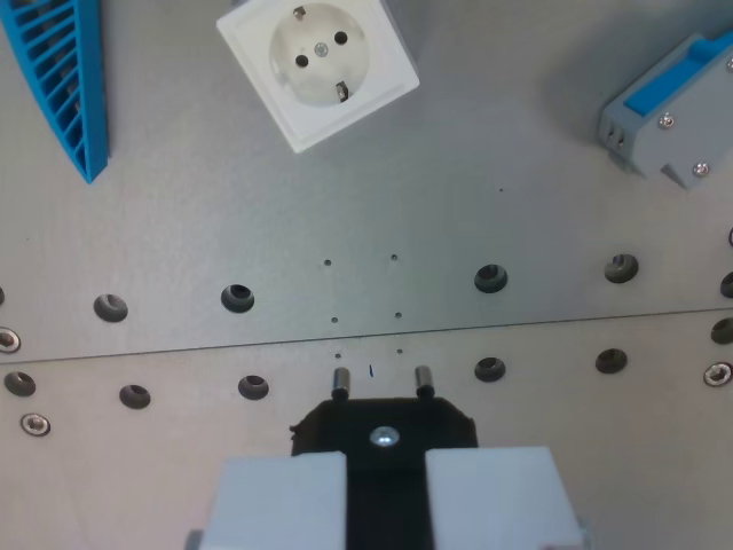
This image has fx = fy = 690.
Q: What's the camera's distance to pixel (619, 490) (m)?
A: 0.469 meters
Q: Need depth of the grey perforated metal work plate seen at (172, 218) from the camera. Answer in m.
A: 0.364 meters
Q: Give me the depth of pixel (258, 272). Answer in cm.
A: 38.1 centimeters
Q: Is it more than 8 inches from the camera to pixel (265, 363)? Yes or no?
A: Yes
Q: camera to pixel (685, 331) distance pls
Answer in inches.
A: 16.1 inches
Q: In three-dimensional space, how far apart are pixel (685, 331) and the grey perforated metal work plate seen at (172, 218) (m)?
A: 0.298 meters
